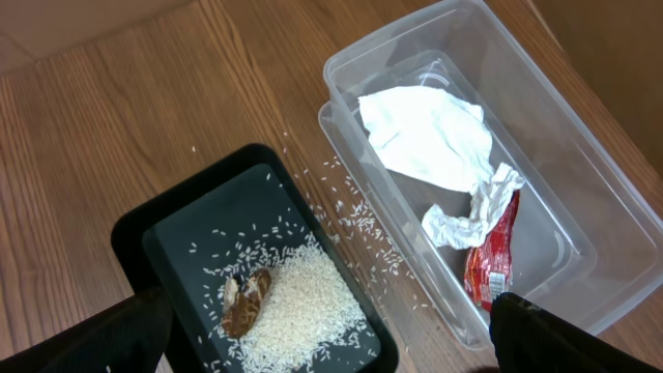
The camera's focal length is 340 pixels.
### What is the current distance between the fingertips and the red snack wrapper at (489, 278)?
About 31.9 centimetres

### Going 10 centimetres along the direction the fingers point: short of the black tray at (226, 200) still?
Yes

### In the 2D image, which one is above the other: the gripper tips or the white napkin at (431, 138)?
The white napkin at (431, 138)

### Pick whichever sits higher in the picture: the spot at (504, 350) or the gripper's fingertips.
The gripper's fingertips

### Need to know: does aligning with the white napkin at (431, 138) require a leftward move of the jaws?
No

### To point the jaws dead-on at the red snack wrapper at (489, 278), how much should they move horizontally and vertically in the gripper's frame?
16.8 centimetres to the right and 17.2 centimetres down

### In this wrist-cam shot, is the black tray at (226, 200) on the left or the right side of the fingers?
Left

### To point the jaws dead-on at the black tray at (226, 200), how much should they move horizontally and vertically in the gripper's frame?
12.2 centimetres to the left and 11.0 centimetres down

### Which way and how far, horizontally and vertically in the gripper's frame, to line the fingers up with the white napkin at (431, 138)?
11.4 centimetres to the right and 4.8 centimetres down

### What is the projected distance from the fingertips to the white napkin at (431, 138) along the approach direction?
About 30.5 centimetres

